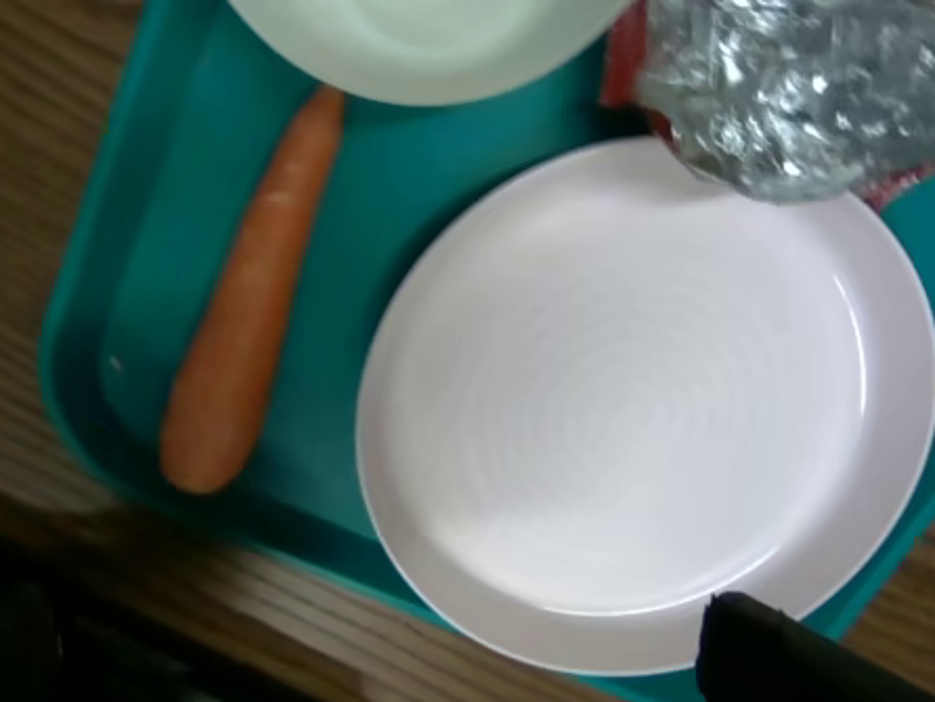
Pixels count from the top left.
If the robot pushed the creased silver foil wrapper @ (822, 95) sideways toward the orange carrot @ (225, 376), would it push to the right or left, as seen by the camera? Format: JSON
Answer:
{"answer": "left"}
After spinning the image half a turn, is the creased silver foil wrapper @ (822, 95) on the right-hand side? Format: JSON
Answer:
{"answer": "no"}
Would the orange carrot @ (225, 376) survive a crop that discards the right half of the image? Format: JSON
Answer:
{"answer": "yes"}
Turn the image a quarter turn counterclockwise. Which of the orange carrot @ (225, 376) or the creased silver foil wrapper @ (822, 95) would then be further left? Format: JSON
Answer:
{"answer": "the creased silver foil wrapper"}
